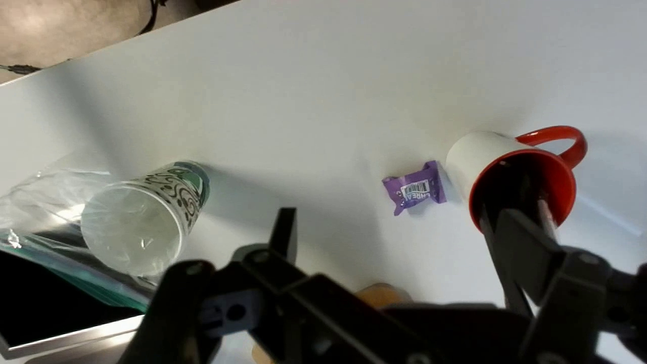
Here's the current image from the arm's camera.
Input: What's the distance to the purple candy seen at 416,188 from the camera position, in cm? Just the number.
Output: 40.9
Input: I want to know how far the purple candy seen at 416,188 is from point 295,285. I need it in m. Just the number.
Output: 0.333
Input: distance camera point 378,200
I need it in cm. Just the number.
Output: 43.9
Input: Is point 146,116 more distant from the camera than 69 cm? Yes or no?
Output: No.
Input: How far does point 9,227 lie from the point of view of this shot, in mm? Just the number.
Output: 302
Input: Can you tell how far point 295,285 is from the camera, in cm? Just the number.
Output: 9.4
